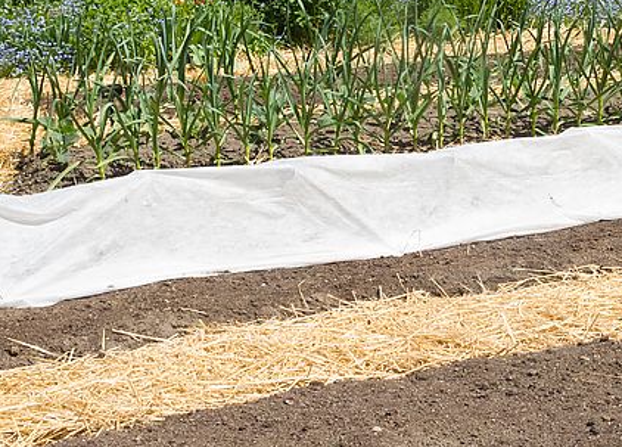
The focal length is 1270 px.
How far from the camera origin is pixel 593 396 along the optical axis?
360cm

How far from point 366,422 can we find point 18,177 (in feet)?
7.88

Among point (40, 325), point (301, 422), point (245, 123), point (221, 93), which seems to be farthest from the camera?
point (221, 93)

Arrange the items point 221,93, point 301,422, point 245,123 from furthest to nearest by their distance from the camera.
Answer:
1. point 221,93
2. point 245,123
3. point 301,422

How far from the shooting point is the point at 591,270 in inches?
184

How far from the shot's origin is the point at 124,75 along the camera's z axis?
17.3 ft

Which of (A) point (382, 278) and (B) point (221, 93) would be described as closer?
(A) point (382, 278)

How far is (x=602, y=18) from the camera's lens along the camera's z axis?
779 cm

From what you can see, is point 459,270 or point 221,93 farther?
point 221,93

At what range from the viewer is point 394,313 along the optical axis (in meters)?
4.31

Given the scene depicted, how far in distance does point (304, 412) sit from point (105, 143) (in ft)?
6.36

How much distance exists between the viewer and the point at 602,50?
5642 mm

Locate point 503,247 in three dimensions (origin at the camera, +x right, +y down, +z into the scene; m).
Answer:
(0.75, 0.09, 4.90)

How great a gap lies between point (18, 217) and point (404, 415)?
5.74 feet

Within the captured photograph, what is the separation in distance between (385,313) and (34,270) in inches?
49.1

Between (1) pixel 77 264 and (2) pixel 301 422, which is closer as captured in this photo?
(2) pixel 301 422

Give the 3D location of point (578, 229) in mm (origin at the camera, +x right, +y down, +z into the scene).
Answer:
(1079, 24, 5081)

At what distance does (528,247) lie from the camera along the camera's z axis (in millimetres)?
4897

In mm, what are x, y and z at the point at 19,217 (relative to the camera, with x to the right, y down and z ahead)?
(-1028, -21, 4574)

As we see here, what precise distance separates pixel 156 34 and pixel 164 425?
2847 mm

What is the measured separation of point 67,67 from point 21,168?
62.5 inches

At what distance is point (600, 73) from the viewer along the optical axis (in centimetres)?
606

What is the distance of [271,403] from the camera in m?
3.66
